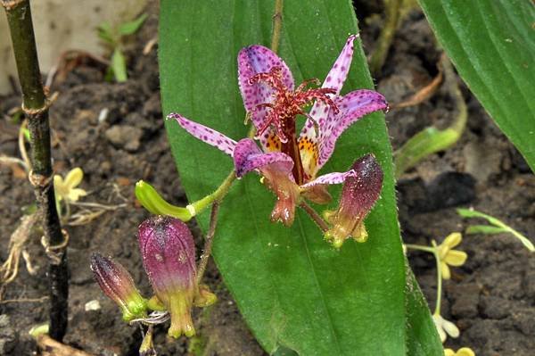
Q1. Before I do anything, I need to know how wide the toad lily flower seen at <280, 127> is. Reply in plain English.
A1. 0.033 m wide.

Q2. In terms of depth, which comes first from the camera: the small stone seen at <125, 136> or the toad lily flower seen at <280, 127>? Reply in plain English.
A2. Should be the toad lily flower.

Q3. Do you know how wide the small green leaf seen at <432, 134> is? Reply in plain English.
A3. About 0.007 m across.

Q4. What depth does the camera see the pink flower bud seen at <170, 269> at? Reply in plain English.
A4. It's about 0.186 m away.

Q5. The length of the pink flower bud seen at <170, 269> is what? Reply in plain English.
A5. close to 0.019 m

